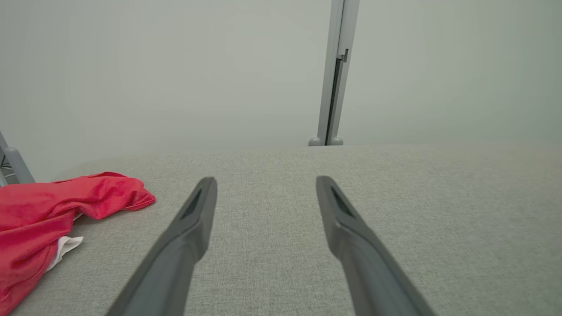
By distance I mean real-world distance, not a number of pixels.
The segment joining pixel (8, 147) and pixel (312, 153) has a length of 93.7cm.
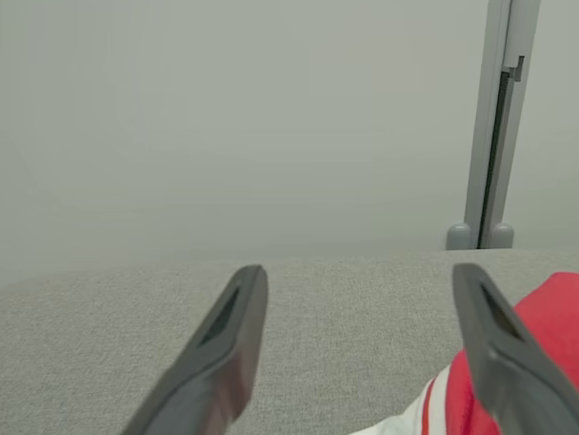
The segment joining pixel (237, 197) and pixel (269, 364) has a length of 48.1cm.
